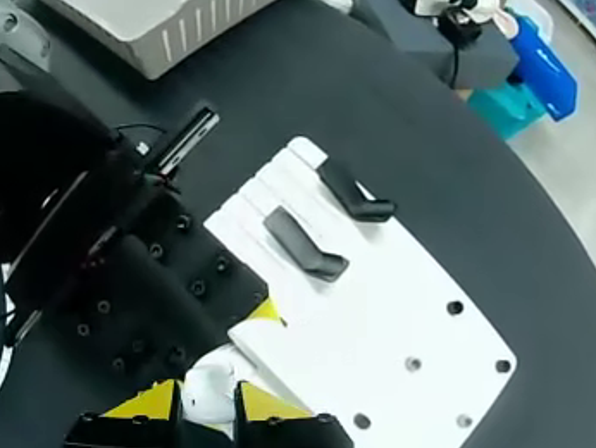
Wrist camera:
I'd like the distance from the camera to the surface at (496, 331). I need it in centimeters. 30.0 centimeters
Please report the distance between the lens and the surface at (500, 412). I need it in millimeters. 279 millimeters
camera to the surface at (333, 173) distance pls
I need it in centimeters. 28.3 centimeters
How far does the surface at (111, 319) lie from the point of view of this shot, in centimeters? 11.9 centimeters
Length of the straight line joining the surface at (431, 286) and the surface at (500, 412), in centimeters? 15.2 centimeters
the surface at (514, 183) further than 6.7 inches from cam Yes
